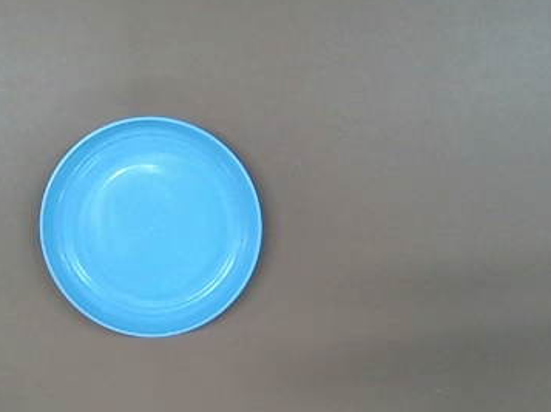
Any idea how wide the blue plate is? 19.9 cm.
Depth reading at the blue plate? 55.3 cm.
